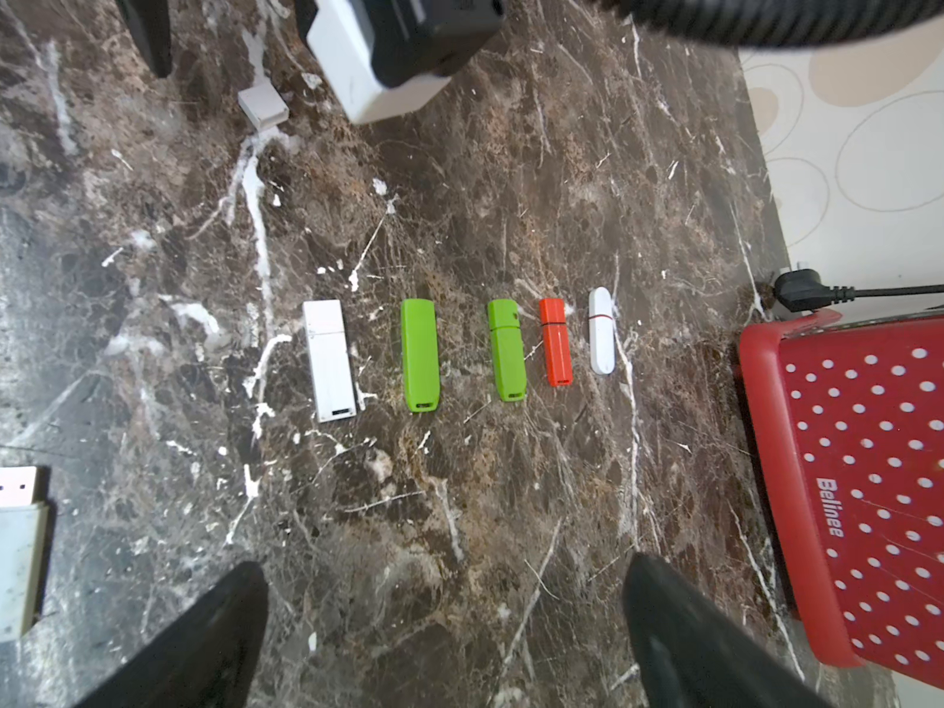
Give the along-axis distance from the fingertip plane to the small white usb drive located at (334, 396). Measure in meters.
0.101 meters

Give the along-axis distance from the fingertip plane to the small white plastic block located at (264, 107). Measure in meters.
0.171 meters

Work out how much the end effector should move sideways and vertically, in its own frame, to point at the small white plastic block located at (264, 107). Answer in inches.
Left by 3.8 inches and up by 4.0 inches

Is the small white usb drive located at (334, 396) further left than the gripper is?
Yes

